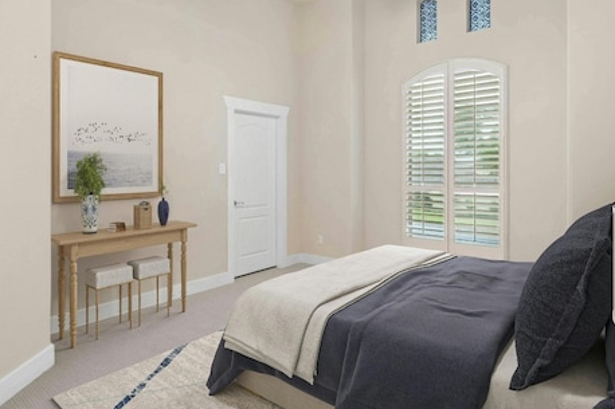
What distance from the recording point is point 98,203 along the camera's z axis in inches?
133

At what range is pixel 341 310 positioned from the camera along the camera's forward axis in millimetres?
1876

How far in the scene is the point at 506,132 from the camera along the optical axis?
3.94 m

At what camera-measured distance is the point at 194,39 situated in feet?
13.8

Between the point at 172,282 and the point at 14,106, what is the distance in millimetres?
1971

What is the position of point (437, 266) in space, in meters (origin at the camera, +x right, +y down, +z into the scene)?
(0.86, 0.41, 2.64)

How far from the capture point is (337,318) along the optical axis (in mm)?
1803

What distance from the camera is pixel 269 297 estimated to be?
2091 mm

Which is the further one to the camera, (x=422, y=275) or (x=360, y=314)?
(x=422, y=275)

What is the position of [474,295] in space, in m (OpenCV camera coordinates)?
(0.83, 0.45, 1.99)

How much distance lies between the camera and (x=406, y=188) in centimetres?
472

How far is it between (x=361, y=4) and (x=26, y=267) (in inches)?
176

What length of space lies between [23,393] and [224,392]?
1127mm

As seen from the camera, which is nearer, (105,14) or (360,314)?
(360,314)

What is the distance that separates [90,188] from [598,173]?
3934 mm

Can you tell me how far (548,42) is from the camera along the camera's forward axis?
144 inches

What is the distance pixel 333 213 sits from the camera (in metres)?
5.19

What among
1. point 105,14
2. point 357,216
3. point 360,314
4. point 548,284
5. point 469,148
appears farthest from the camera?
point 357,216

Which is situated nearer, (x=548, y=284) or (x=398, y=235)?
(x=548, y=284)

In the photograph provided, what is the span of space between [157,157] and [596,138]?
12.4ft

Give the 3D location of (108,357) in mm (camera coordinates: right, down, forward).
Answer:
(-1317, 1016, 2844)

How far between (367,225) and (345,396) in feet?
12.0

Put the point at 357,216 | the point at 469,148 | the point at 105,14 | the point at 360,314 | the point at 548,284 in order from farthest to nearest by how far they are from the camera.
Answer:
the point at 357,216
the point at 469,148
the point at 105,14
the point at 360,314
the point at 548,284
